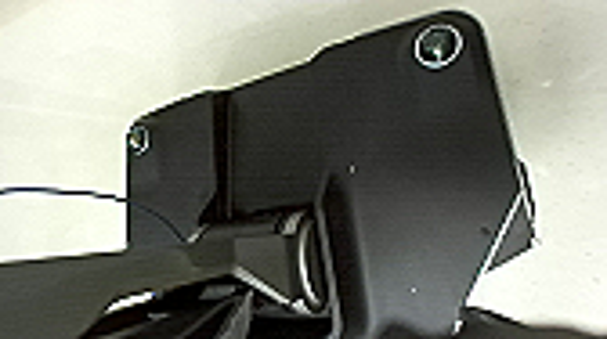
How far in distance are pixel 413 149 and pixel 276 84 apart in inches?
10.81

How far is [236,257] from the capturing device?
0.328 m

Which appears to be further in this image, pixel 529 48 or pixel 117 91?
pixel 117 91

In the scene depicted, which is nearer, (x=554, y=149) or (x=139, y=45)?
(x=554, y=149)

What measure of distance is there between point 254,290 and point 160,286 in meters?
0.140

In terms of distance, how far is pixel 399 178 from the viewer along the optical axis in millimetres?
409

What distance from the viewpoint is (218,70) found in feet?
2.925

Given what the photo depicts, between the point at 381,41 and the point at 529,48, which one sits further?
the point at 529,48

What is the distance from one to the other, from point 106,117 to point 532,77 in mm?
1170

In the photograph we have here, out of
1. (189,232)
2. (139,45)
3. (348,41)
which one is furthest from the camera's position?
(139,45)

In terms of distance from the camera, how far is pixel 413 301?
0.382 m

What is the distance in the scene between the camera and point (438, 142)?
398mm

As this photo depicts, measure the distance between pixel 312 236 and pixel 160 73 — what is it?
821mm

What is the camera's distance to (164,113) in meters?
0.613

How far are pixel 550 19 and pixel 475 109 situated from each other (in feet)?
1.229

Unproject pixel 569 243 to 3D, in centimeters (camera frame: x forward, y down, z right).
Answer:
(56.5, 13.0, 46.4)

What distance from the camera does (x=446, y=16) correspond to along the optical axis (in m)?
0.406

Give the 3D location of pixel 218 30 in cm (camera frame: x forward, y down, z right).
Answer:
(89.3, -38.2, -23.1)

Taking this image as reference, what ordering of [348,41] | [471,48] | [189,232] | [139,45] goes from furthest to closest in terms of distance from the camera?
[139,45] → [189,232] → [348,41] → [471,48]

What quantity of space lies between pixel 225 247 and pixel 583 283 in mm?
614

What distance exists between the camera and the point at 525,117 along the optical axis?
59.8 centimetres

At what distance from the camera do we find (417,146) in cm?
40.7

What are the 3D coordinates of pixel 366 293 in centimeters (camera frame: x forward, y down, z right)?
(39.8, 15.3, 7.8)
